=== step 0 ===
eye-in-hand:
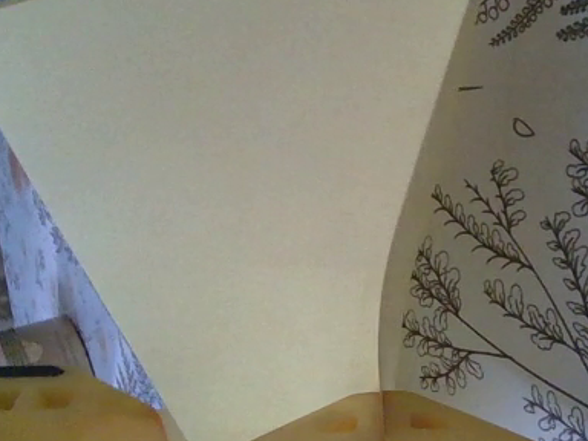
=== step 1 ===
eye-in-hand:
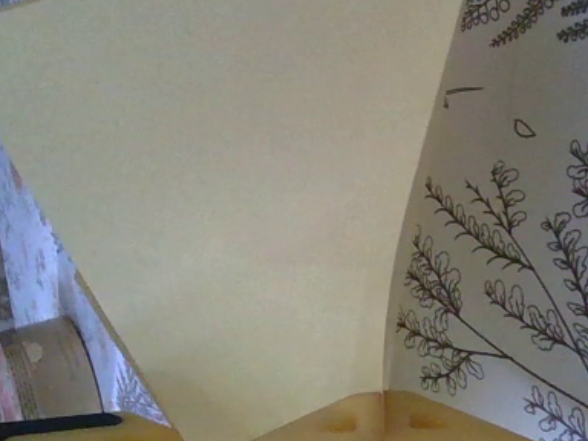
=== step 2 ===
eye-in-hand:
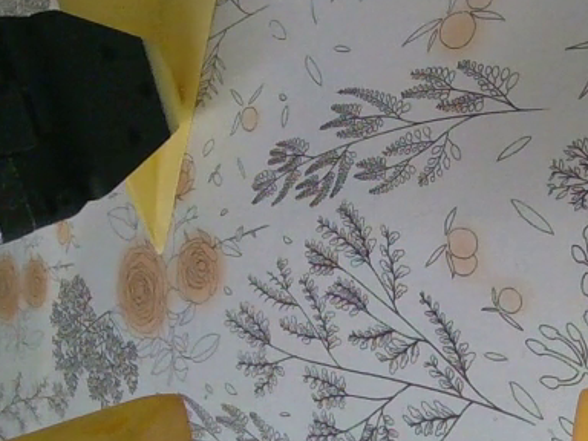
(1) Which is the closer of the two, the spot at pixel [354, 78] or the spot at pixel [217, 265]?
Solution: The spot at pixel [354, 78]
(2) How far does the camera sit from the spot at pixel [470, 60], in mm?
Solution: ~160 millimeters
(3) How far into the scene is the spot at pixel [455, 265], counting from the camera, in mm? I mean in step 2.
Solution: ~165 millimeters
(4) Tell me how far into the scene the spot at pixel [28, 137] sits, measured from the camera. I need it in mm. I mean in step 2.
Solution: ~176 millimeters
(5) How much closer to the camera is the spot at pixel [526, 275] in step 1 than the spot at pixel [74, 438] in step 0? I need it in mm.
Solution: 69 millimeters
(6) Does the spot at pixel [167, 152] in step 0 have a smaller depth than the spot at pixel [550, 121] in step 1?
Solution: No
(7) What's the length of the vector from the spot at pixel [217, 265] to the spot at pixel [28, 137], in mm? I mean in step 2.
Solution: ~87 millimeters
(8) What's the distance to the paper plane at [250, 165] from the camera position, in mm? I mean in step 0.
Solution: ~103 millimeters
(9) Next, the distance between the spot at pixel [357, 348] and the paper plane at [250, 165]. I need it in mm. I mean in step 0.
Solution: ~40 millimeters
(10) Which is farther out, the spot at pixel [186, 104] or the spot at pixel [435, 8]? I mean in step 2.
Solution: The spot at pixel [186, 104]
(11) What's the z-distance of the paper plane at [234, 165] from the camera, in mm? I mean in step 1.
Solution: ~105 millimeters
